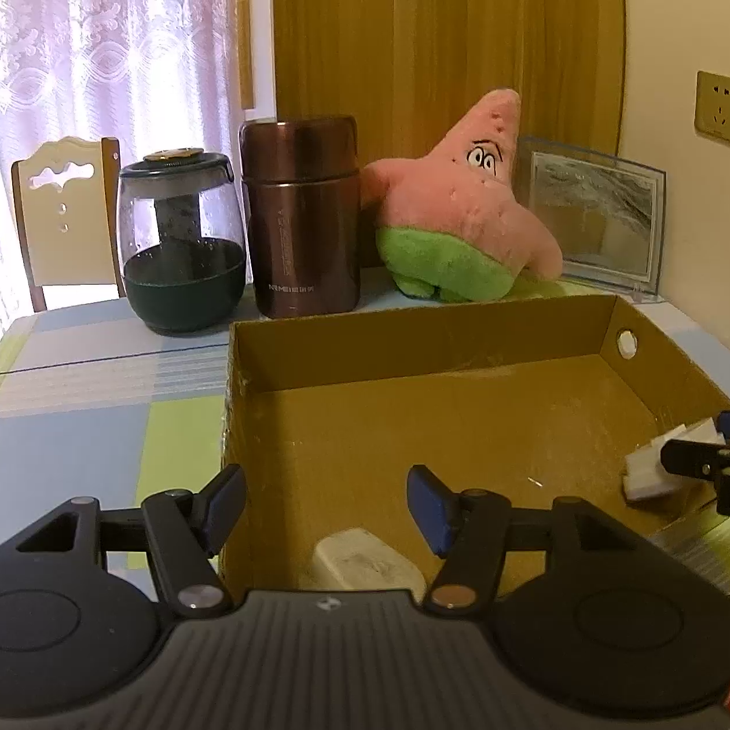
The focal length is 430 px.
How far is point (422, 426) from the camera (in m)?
0.30
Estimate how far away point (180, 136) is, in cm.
107.5
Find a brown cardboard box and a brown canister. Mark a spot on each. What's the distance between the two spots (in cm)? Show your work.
Brown cardboard box: at (521, 400), depth ~ 31.4 cm
Brown canister: at (299, 165), depth ~ 34.4 cm
Offset across the image ~ 26.5 cm
Depth offset = 34.4 - 31.4 = 3.0 cm
Distance = sqrt(offset across the image**2 + depth offset**2) = sqrt(26.5**2 + 3.0**2) = 26.7 cm
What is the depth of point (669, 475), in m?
0.19
